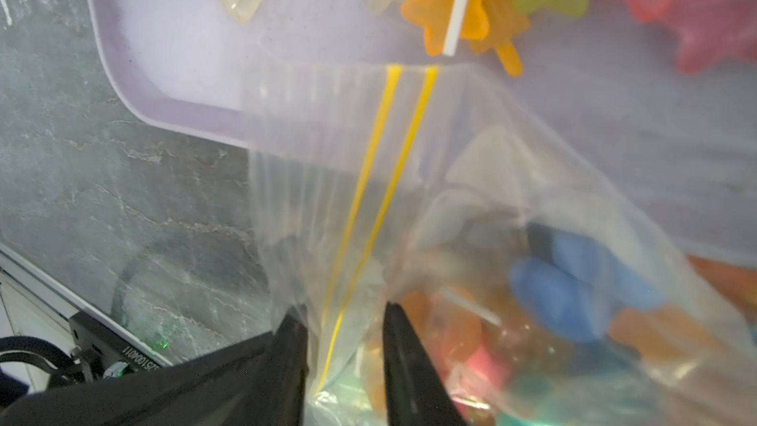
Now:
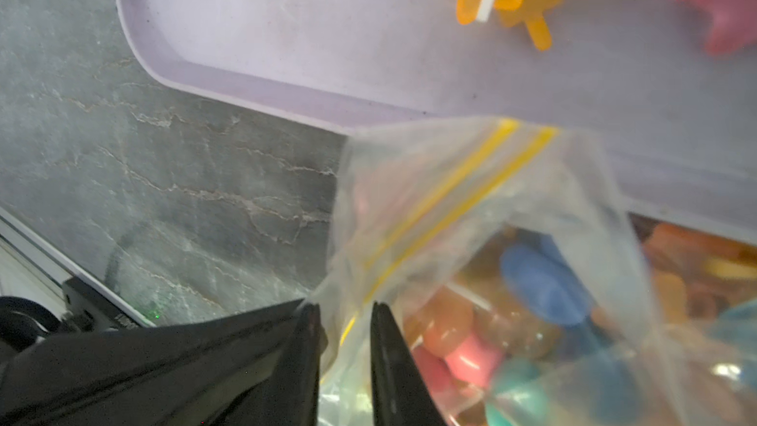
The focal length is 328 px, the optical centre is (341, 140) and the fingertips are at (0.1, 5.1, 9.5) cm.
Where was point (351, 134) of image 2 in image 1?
[334, 166]
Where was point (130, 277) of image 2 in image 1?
[134, 310]
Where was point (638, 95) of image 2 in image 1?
[614, 116]
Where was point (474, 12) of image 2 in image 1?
[441, 45]
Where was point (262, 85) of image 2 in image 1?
[243, 120]
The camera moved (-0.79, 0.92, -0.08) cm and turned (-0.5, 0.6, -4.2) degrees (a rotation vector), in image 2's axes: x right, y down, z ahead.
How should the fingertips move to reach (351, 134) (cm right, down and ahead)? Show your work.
In image 1: (334, 166)
Lens distortion: small
Corrected for the turn = (334, 166) rotated by (0.5, -0.6, 4.2) degrees = (329, 162)
Parallax in y = 162 − 134 = 28 px
Pixels from centre = 162 − 140 = 22 px
Depth = (focal length × move down − pixels from centre × move ahead) / parallax = (328 × 0.92 − 22 × (-0.08)) / 28 = (301.76 − (-1.76)) / 28 = 303.52 / 28 = 10.8 cm
Right of the camera = (x − centre x) × depth / focal length = (351 − 341) × 10.8 / 328 = 0.3 cm
Down from the camera = (y − centre y) × depth / focal length = (134 − 140) × 10.8 / 328 = -0.2 cm
From the fingertips = (right, down, depth) − fingertips = (0.3, -0.2, 10.8) − (0.1, 5.1, 9.5) = (0.2, -5.3, 1.3) cm
Is that point where the fingertips would close? no
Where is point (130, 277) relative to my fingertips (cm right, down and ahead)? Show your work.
In image 1: (134, 310)
Lens distortion: small, but non-square pixels can throw off triangulation
Estimated depth ≈ 24.5 cm
Right of the camera ≈ -15.8 cm
Down from the camera ≈ 9.6 cm
From the fingertips = (right, down, depth) − fingertips = (-15.8, 9.6, 24.5) − (0.1, 5.1, 9.5) = (-15.9, 4.5, 15.0) cm
Is that point where the fingertips would close? no
